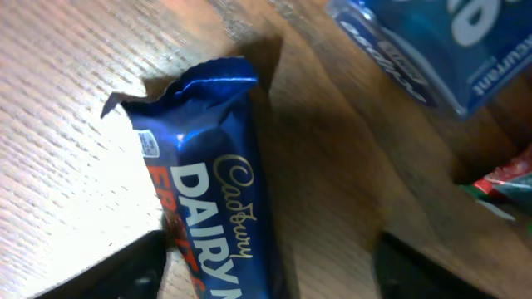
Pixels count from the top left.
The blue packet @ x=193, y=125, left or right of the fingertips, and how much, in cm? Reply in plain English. Centering the tool tip on the blue packet @ x=193, y=125 calls for a sideways translation of 1.7 centimeters left.
